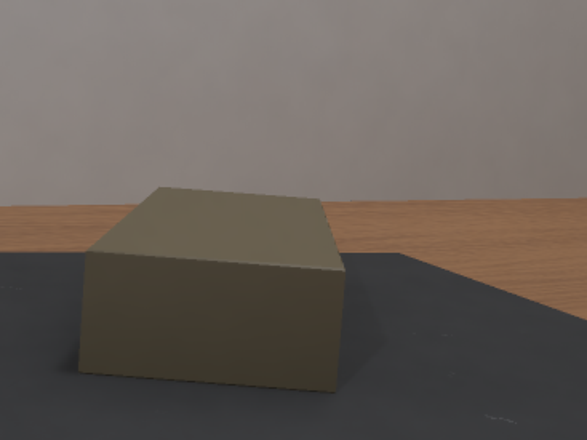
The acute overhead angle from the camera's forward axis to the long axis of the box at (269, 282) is 1 deg.
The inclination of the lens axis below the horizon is 8 deg.
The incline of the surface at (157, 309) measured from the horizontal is 90 deg.
